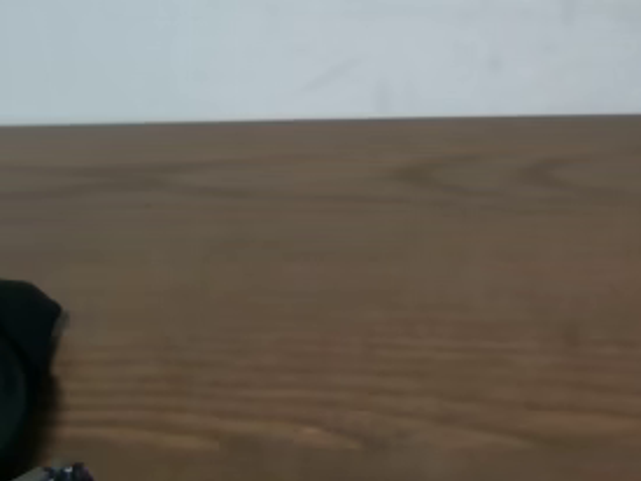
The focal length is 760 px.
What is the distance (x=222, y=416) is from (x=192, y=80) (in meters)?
0.352

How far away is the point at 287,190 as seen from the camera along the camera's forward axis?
52.9cm

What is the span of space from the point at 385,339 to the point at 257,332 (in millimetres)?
66

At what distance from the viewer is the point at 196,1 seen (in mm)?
595

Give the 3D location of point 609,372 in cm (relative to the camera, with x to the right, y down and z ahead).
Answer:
(13.5, 6.2, 33.8)

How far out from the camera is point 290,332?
1.294ft

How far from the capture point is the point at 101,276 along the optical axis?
462mm

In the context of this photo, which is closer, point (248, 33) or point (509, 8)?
point (509, 8)

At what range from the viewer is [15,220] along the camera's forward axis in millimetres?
530

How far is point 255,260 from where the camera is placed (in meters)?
0.458

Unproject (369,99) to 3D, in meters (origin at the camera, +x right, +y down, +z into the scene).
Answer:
(0.041, -0.114, 0.612)

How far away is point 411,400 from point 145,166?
1.043 ft

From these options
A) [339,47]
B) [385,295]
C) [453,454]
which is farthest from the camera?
[339,47]

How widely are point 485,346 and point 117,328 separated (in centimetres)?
19.2

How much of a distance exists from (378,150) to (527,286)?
0.657 feet

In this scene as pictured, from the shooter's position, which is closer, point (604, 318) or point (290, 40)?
point (604, 318)

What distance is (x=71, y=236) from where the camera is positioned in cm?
50.4

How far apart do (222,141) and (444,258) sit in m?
0.243

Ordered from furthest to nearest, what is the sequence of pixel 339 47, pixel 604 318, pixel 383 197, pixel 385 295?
pixel 339 47, pixel 383 197, pixel 385 295, pixel 604 318

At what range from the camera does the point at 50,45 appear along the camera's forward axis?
2.077 ft

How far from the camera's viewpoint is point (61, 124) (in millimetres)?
668

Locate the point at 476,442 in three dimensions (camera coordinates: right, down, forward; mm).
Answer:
(66, 86, 315)

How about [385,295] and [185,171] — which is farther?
[185,171]
